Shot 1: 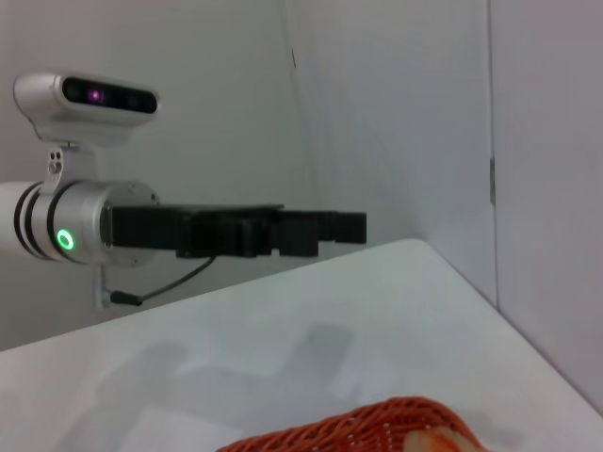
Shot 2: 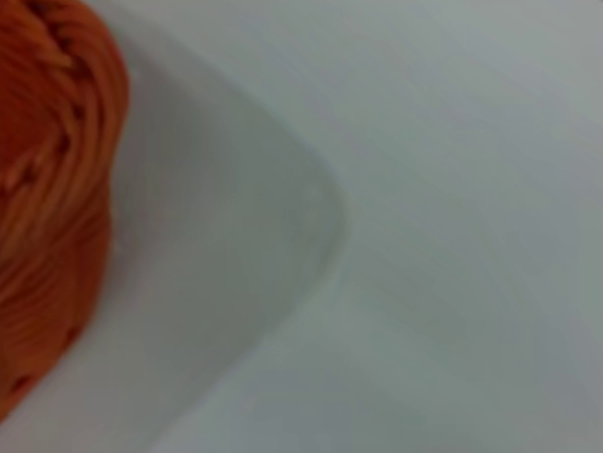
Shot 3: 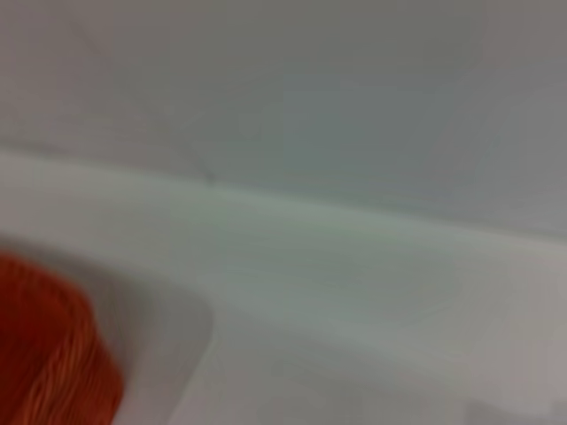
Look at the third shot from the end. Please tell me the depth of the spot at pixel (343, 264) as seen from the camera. From where the picture was taken, the spot at pixel (343, 264) is about 698mm away.
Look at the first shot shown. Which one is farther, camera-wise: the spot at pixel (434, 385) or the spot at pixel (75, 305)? Of the pair the spot at pixel (434, 385) and the spot at pixel (75, 305), the one farther out is the spot at pixel (75, 305).
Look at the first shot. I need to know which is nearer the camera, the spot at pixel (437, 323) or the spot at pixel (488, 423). Between the spot at pixel (488, 423) and the spot at pixel (437, 323), the nearer to the camera turns out to be the spot at pixel (488, 423).
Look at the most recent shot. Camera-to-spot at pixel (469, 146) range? The range from the camera to the spot at pixel (469, 146) is 310mm.
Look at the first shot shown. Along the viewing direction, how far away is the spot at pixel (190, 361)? From where the picture was taken, the spot at pixel (190, 361) is about 581mm away.
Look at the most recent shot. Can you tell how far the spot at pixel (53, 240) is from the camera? The estimated depth of the spot at pixel (53, 240) from the camera is 473mm.
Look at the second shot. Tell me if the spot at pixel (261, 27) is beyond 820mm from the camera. No
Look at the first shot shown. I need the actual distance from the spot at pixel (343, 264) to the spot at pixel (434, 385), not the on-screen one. A string stretched from the spot at pixel (343, 264) to the spot at pixel (434, 385) would measure 234mm.
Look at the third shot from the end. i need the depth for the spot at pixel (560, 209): Measured from the camera, the spot at pixel (560, 209) is 421mm away.
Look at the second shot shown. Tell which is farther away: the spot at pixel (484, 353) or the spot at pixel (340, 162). Between the spot at pixel (340, 162) and the spot at pixel (484, 353), the one that lies farther from the camera is the spot at pixel (340, 162).
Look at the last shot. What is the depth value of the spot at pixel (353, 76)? The camera's distance to the spot at pixel (353, 76) comes out to 299mm.
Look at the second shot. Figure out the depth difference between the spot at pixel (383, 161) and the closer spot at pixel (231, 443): Relative to the camera, the spot at pixel (383, 161) is deeper than the spot at pixel (231, 443) by 39mm.
